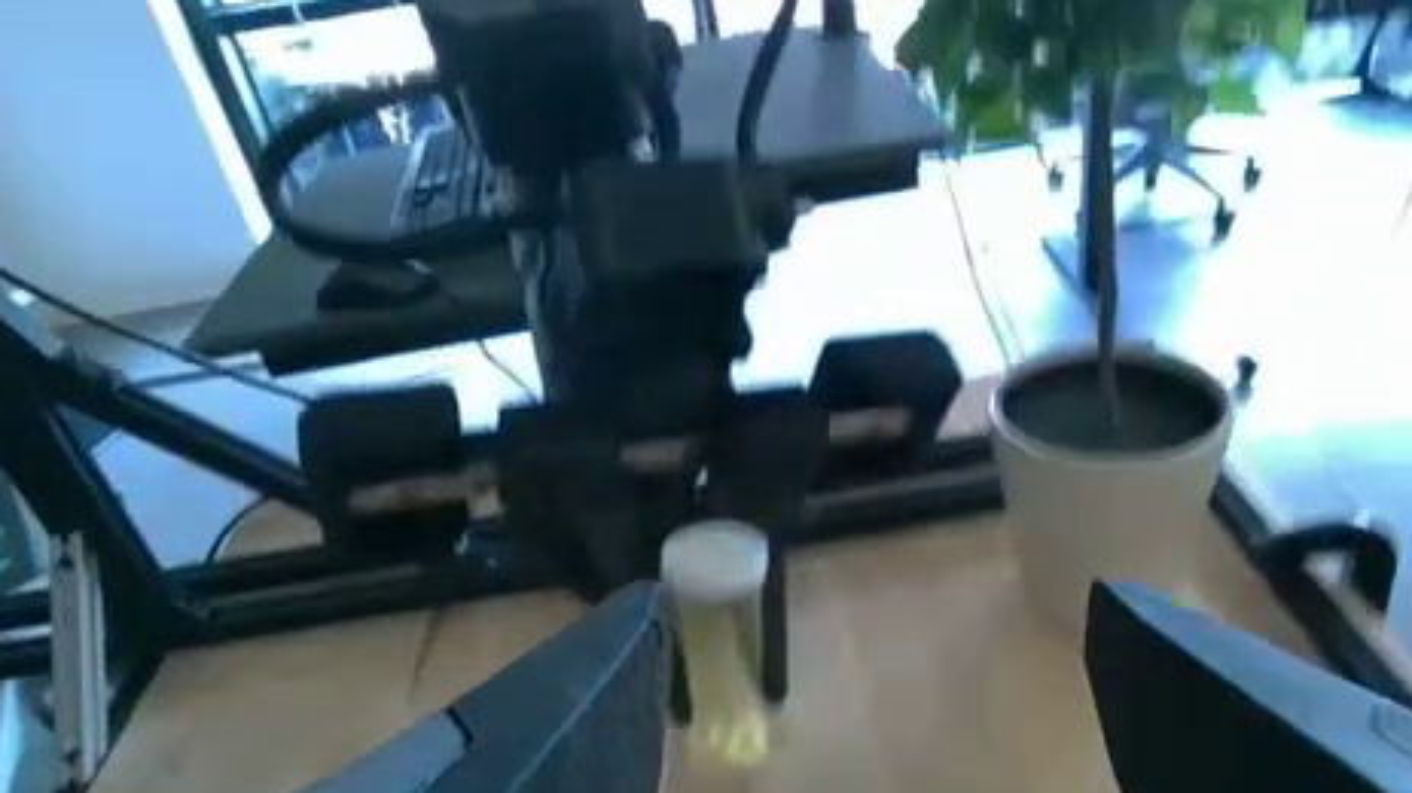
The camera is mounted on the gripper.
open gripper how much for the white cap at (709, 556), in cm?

To fit around the white cap at (709, 556), the fingers should spread 2.9 cm.

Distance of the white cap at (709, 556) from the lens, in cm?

Along the camera's viewing axis, the white cap at (709, 556) is 27.2 cm out.

